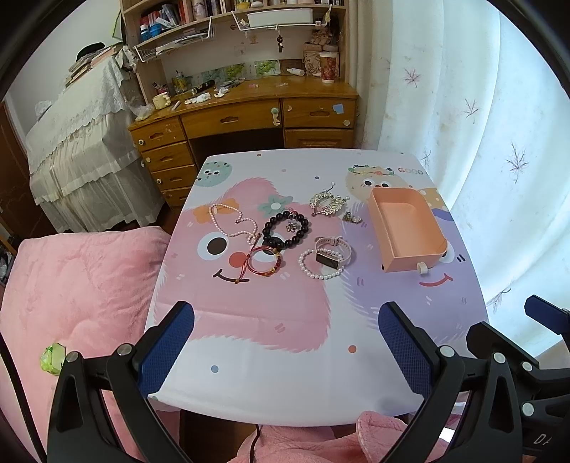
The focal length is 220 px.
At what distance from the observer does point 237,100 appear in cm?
80.4

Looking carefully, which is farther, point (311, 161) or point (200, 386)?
point (311, 161)

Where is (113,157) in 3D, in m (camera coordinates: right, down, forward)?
(-0.967, -0.480, 0.895)

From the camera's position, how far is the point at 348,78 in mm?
867

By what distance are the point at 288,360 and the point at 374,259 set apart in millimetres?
234

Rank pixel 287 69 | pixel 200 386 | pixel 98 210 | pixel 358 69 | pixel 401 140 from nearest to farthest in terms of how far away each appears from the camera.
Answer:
pixel 200 386 → pixel 401 140 → pixel 358 69 → pixel 287 69 → pixel 98 210

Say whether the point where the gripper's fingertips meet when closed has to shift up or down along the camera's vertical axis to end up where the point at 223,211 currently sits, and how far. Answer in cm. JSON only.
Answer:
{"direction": "up", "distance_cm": 10.5}

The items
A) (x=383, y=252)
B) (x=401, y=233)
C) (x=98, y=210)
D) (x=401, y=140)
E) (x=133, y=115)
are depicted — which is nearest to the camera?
(x=383, y=252)

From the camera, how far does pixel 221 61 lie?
100.8 centimetres

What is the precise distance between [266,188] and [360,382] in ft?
1.458

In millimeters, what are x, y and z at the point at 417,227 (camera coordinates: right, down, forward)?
(286, -31, 410)

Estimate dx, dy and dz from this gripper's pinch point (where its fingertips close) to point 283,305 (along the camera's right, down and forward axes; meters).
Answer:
(-0.002, 0.069, 0.215)

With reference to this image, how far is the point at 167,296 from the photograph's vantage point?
0.365m

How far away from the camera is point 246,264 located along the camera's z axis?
0.396 meters

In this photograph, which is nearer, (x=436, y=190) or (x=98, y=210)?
(x=436, y=190)

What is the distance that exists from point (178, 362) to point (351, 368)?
27.6 cm

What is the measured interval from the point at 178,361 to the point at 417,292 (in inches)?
16.94

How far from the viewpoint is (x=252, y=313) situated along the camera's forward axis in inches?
13.42

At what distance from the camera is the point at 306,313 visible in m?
0.335

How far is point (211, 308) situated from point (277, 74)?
139.9 centimetres

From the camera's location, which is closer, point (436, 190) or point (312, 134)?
point (436, 190)

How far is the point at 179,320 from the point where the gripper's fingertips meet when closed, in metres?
0.064

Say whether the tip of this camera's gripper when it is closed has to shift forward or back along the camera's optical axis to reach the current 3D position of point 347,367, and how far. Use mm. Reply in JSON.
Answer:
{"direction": "forward", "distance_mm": 148}

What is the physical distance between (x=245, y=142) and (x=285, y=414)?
45.83 inches

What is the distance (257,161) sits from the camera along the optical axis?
0.586 metres

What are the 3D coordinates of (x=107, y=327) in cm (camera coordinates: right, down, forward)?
(-51.9, 25.2, 45.0)

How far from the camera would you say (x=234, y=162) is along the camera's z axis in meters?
0.594
